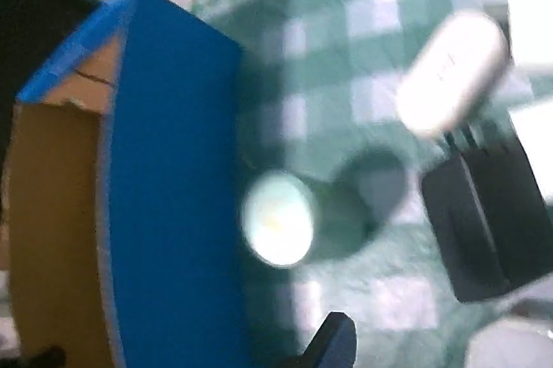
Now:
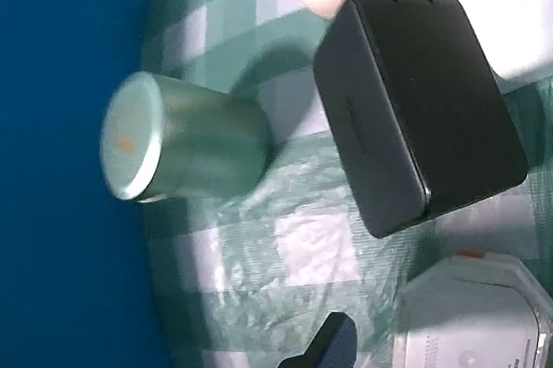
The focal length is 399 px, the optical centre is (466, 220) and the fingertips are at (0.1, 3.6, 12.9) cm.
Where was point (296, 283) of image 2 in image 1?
[387, 327]
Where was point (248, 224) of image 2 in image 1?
[348, 281]
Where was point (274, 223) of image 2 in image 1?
[370, 283]
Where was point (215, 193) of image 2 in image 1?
[323, 257]
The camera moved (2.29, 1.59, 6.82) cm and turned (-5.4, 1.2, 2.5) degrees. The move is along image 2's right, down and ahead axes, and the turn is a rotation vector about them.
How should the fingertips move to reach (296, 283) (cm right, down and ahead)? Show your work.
Same point in image 1: (387, 327)
Lens distortion: too large to triangulate
Depth ≈ 15.3 cm
Right of the camera ≈ -7.0 cm
Down from the camera ≈ 2.6 cm
From the fingertips = (right, down, depth) - fingertips = (-7.0, 2.6, 15.3) - (0.1, 3.6, 12.9) = (-7.1, -1.0, 2.4) cm
If I closed now, would that point be between the fingertips? no
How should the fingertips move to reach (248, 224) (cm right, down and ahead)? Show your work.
Same point in image 1: (348, 281)
Lens distortion: too large to triangulate
Depth ≈ 15.5 cm
Right of the camera ≈ -9.5 cm
Down from the camera ≈ 0.2 cm
From the fingertips = (right, down, depth) - fingertips = (-9.5, 0.2, 15.5) - (0.1, 3.6, 12.9) = (-9.6, -3.4, 2.6) cm
If I closed now, would that point be between the fingertips? no
